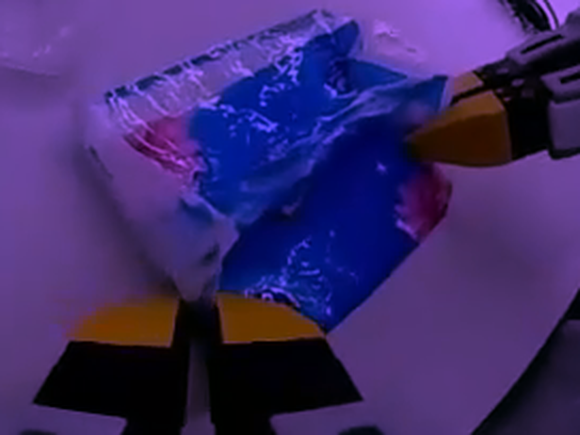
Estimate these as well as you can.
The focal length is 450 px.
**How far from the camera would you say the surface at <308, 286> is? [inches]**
6.1 in

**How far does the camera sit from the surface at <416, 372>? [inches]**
7.2 in

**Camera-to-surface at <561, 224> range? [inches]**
11.9 in

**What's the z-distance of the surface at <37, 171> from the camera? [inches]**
5.1 in

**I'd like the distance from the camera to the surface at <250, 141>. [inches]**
6.1 in

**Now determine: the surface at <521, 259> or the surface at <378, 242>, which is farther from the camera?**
The surface at <521, 259>

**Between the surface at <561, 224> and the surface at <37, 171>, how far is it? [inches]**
13.4 in

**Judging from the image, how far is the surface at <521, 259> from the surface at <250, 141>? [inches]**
7.7 in

